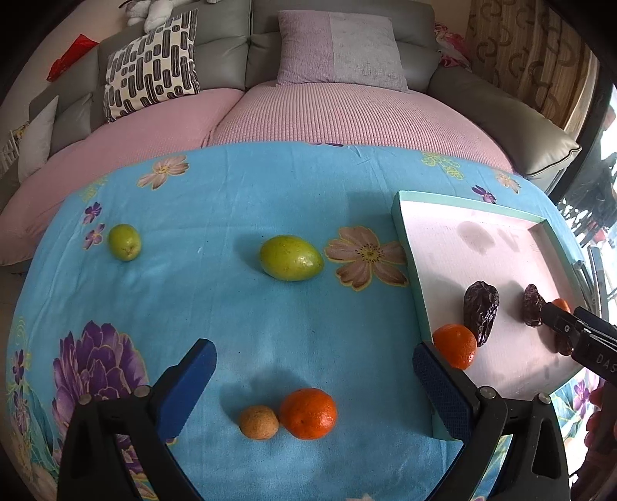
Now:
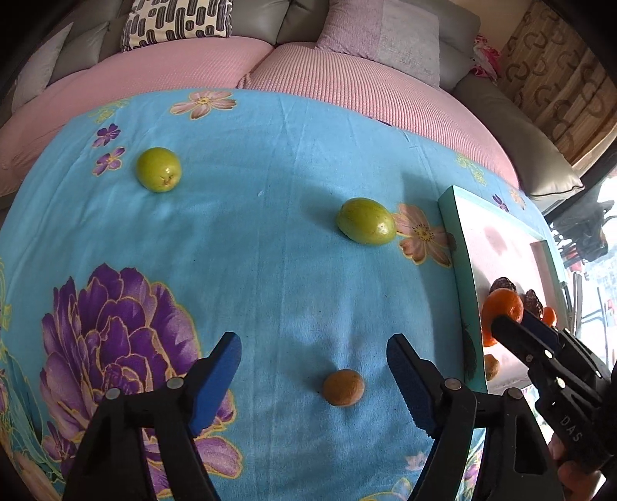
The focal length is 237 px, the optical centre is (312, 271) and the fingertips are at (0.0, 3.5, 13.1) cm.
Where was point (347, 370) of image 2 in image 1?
[267, 406]
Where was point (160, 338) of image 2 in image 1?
[125, 375]
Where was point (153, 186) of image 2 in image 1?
[121, 257]
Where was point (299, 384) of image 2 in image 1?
[223, 417]
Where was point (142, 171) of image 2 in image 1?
[111, 246]
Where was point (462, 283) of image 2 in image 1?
[416, 301]
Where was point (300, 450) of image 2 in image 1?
[228, 476]
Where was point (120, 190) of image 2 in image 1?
[101, 261]
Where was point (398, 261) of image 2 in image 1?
[332, 292]
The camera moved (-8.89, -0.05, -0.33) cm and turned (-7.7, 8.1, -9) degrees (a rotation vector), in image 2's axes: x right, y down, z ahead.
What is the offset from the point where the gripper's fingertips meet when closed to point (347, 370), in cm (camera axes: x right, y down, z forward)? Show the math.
Match in image 1: (267, 406)
Lens distortion: too large to triangulate
Depth by eye ≈ 13.9 cm
Right of the camera ≈ 2.2 cm
Down from the camera ≈ 6.2 cm
From the fingertips = (right, down, depth) − fingertips = (2.2, 6.2, 13.9) − (0.0, 3.5, 13.1) = (2.2, 2.7, 0.8) cm
Is that point where the fingertips would close? no
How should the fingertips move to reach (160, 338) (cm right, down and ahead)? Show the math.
Match in image 1: (125, 375)
Lens distortion: too large to triangulate
Depth by eye ≈ 12.7 cm
Right of the camera ≈ -9.9 cm
Down from the camera ≈ 4.3 cm
From the fingertips = (right, down, depth) − fingertips = (-9.9, 4.3, 12.7) − (0.0, 3.5, 13.1) = (-9.9, 0.8, -0.4) cm
Is that point where the fingertips would close? no
